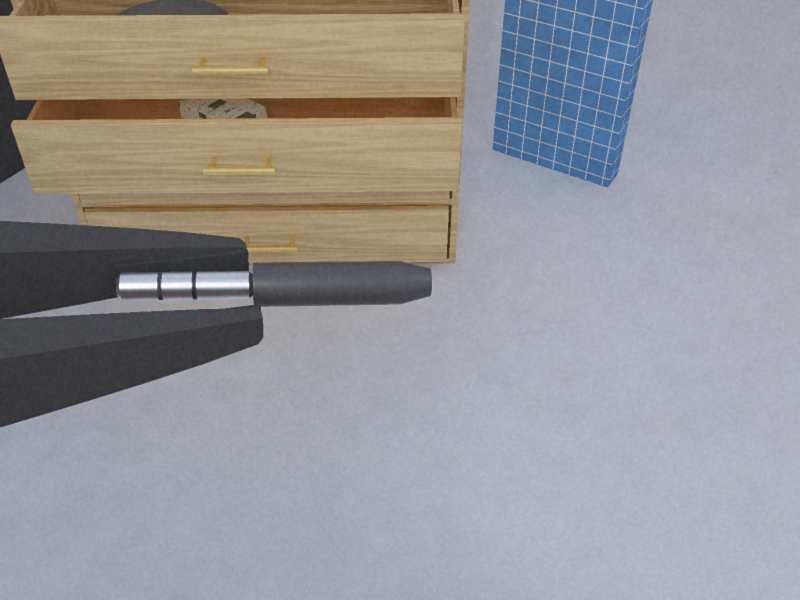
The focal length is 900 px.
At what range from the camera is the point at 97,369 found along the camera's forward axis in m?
0.181

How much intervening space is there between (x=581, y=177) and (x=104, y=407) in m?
1.033

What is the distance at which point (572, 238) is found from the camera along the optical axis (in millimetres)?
1713

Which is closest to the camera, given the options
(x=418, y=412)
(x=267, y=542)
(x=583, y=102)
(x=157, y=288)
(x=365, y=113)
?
(x=157, y=288)

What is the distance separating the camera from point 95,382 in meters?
0.183

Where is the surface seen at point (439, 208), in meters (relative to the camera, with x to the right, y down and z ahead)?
(0.069, -0.159, 1.561)

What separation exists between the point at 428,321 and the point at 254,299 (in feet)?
4.431

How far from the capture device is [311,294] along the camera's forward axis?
0.202 metres

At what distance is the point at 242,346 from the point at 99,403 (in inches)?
51.41

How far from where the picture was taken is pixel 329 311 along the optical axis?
1.567 metres

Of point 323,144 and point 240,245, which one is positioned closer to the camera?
point 240,245

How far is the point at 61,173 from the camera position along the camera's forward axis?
4.310 ft

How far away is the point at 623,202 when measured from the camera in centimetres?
179.5

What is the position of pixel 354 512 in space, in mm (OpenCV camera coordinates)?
(-64, 300, 1269)

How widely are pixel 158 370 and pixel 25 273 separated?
0.039m

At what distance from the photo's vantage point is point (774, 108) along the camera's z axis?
2.054 meters

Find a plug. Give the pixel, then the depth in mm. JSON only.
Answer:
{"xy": [287, 284], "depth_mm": 201}

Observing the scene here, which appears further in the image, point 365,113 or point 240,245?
point 365,113
